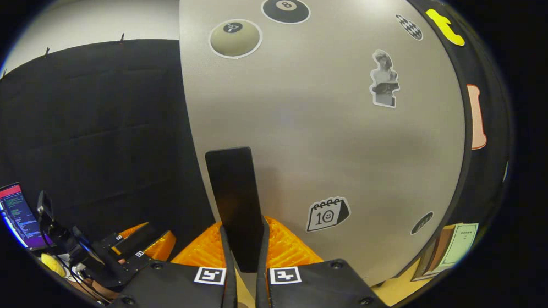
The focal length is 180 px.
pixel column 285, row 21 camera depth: 0.131 m
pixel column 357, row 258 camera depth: 0.162 m
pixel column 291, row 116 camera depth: 0.147 m
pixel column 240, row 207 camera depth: 0.114 m
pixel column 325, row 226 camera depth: 0.159 m
